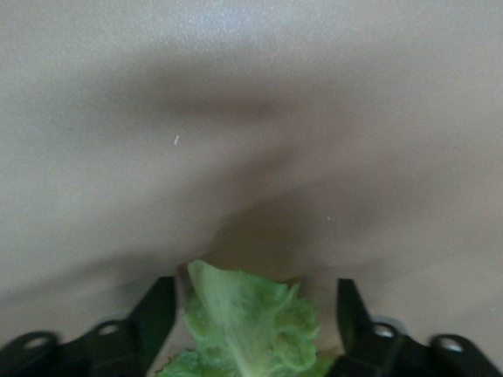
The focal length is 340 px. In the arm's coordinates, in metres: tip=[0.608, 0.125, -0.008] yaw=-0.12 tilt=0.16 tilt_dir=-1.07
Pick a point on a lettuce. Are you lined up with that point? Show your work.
Lettuce: at (251, 326)
Spot straight below the gripper: (259, 291)
Error right in the picture ≈ -0.005 m
Error up in the picture ≈ -0.001 m
Picture right, in the arm's axes = (cos(yaw), sin(yaw)) = (cos(-0.12), sin(-0.12)) = (0.993, -0.120)
Picture up, in the arm's axes = (-sin(yaw), cos(yaw)) = (0.120, 0.993)
Move = error right × picture right + error up × picture up = -0.005 × (0.993, -0.120) + (-0.001) × (0.120, 0.993) = (-0.005, 0.000) m
Goal = tip + move = (0.608, 0.125) + (-0.005, 0.000) = (0.603, 0.125) m
Length of the move = √((-0.005)² + 0.000²) = 0.005 m
Lined up (within 0.02 m)? 0.005 < 0.02, so yes
